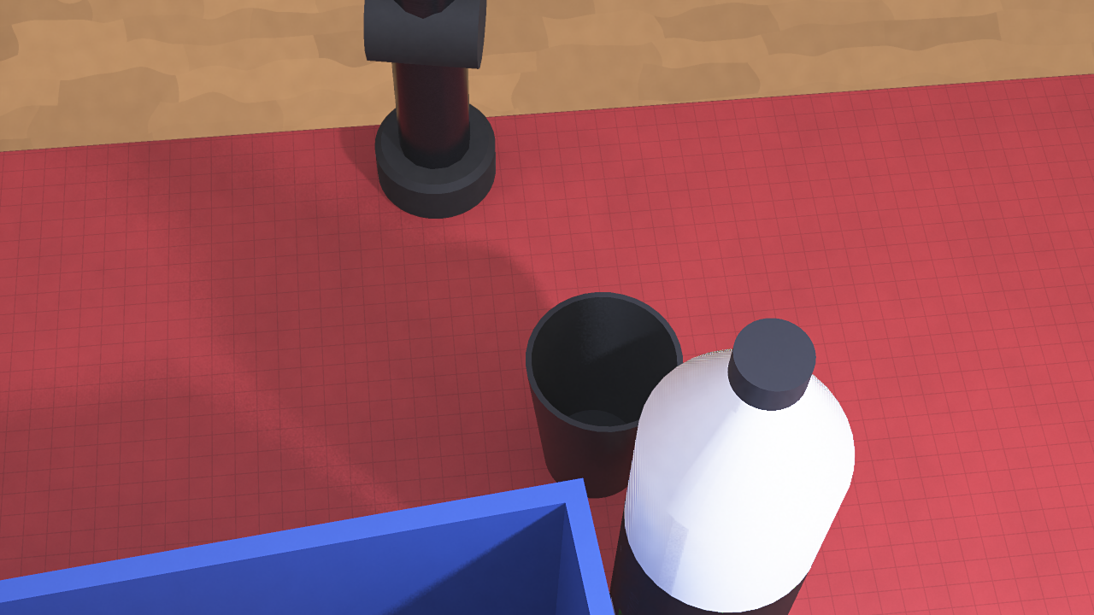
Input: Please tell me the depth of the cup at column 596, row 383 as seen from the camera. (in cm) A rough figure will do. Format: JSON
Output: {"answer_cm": 88}
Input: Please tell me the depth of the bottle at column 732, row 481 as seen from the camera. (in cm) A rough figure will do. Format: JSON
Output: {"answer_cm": 61}
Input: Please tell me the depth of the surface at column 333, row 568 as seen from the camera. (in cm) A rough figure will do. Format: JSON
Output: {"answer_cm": 65}
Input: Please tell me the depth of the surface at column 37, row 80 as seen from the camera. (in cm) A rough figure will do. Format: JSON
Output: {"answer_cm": 198}
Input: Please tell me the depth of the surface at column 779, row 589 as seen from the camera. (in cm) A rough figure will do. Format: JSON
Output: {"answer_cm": 68}
